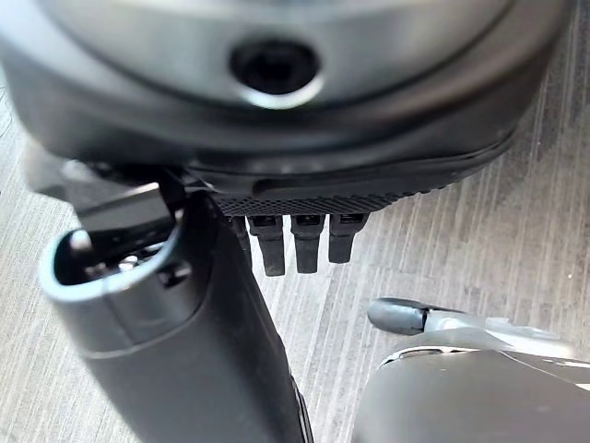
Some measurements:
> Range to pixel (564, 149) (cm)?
52.4 cm
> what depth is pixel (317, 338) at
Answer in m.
0.612 m
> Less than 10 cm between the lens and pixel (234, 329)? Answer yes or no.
yes
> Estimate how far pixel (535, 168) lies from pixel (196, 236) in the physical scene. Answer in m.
0.692 m
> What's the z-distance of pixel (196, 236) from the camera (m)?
0.061 m
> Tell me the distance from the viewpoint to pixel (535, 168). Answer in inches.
21.1 in
